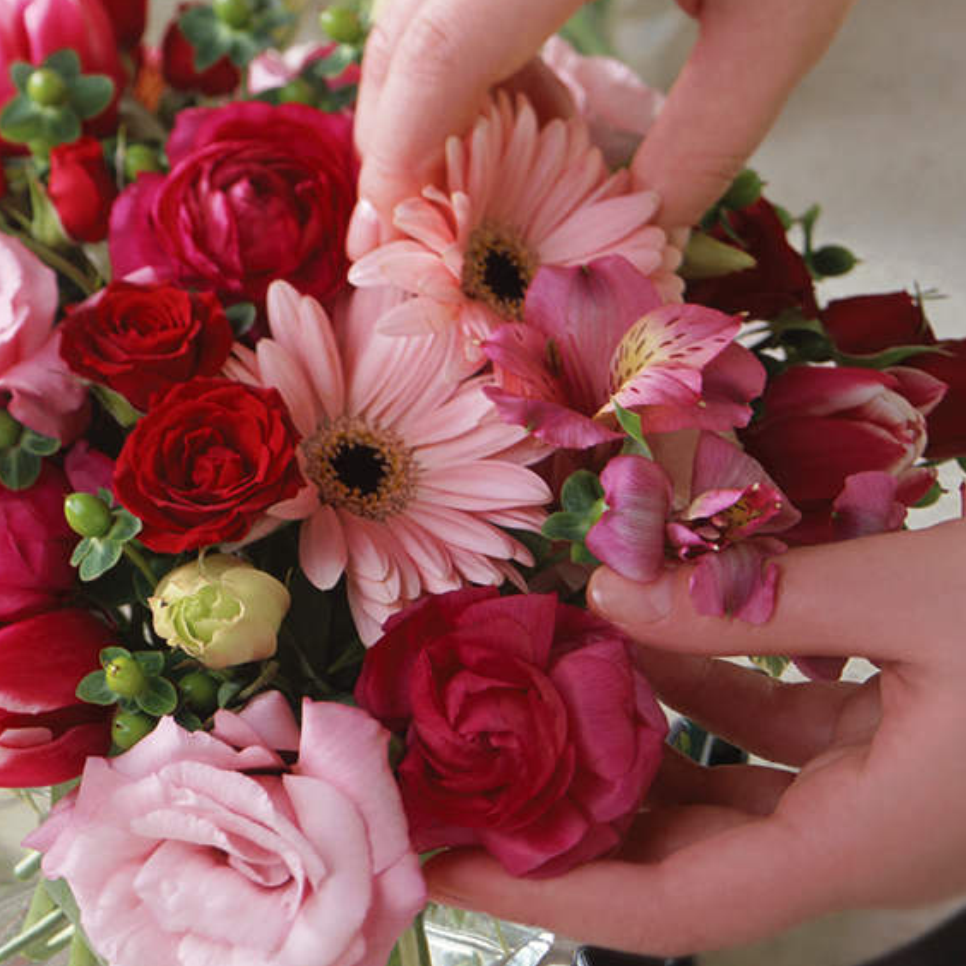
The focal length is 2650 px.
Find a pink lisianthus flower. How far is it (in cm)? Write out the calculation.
Pixel: (240, 865)
Endpoints: (26, 843), (417, 869)
Span in pixels = √((417 − 26)² + (869 − 843)²) = 392 px
Real span ≈ 6.9 cm
Distance = focal length × real span ÷ span in pixels = 2650 × 6.9 ÷ 392 = 46.6 cm
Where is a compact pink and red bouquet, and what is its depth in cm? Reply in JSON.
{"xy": [199, 473], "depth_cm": 46.3}
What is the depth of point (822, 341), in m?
0.512
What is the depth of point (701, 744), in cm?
53.6
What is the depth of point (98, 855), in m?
0.471
